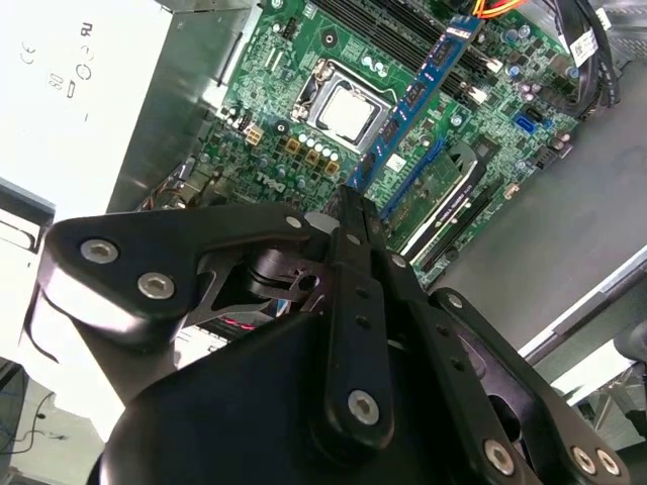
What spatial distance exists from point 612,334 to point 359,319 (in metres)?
0.189

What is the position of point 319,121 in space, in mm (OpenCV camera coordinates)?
(-2, -91, 309)

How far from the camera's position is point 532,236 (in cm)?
29.1

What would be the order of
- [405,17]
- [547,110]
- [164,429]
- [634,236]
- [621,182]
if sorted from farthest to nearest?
[547,110] → [405,17] → [621,182] → [634,236] → [164,429]

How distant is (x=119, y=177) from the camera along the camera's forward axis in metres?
0.198

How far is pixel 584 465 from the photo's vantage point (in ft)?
0.260

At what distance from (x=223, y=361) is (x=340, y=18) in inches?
10.62

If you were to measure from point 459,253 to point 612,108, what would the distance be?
6.23 inches

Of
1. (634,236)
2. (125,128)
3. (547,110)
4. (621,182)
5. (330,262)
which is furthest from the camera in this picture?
(547,110)

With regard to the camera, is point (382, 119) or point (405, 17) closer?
point (405, 17)

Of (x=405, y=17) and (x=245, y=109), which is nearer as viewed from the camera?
(x=405, y=17)

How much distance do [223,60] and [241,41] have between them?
19 mm

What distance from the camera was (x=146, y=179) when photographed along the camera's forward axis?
0.822 ft

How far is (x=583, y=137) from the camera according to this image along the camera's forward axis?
29.2 cm

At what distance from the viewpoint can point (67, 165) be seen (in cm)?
19.2

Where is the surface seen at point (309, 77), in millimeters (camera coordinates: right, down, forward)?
(-9, -120, 296)

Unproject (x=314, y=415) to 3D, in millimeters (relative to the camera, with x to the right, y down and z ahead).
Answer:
(-1, 29, 65)

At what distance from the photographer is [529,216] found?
0.306 meters

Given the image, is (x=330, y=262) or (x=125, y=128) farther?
(x=125, y=128)

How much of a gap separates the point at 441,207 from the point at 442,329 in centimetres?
18.4

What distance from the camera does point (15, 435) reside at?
1848mm

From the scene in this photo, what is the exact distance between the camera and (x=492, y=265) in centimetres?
31.6

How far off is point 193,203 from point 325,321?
0.821 feet
